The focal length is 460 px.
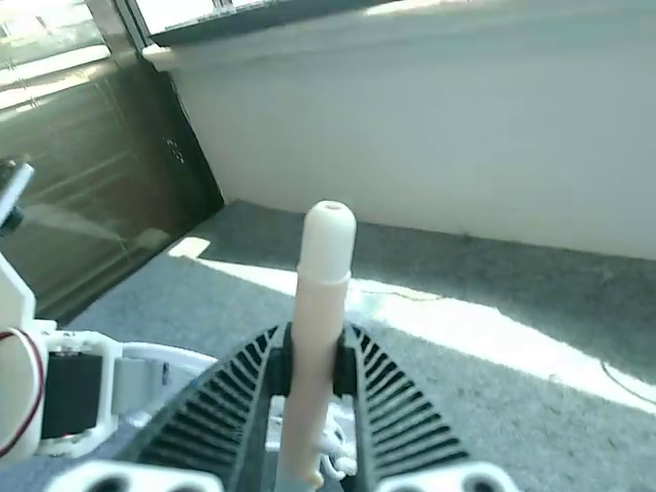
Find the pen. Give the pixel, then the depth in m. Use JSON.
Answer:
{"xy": [320, 288], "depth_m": 0.118}

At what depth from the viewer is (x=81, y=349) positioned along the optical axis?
0.198 metres

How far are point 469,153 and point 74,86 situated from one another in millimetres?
564

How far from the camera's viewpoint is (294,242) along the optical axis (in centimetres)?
67.6

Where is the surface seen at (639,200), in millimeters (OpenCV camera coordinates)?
(283, -44, 439)

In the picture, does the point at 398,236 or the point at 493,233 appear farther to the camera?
the point at 398,236

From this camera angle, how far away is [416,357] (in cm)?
44.1

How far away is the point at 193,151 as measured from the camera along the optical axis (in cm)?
79.4

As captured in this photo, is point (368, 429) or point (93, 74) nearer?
point (368, 429)

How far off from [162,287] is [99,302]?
0.322 ft

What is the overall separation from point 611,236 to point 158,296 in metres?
0.568

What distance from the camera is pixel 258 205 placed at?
2.629 feet

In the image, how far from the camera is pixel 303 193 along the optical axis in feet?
2.338

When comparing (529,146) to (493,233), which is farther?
(493,233)

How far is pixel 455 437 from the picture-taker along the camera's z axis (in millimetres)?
85

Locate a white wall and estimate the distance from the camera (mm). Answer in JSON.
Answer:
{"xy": [461, 134], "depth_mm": 504}

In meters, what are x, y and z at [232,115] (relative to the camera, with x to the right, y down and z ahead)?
(-0.163, -0.199, 0.702)

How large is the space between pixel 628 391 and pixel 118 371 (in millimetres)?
360

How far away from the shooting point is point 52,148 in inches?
25.94
